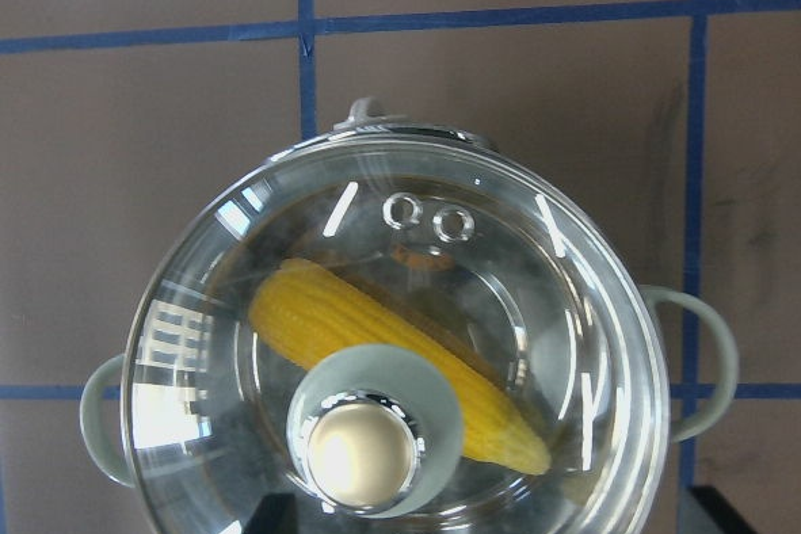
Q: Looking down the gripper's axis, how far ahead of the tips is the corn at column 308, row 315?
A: 167 millimeters
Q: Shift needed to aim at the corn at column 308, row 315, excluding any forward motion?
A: left 79 millimeters / up 21 millimeters
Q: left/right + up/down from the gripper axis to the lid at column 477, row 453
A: right 9 millimeters / down 52 millimeters
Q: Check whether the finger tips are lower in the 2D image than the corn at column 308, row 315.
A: yes
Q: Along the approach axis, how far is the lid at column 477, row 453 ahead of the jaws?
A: 165 millimeters
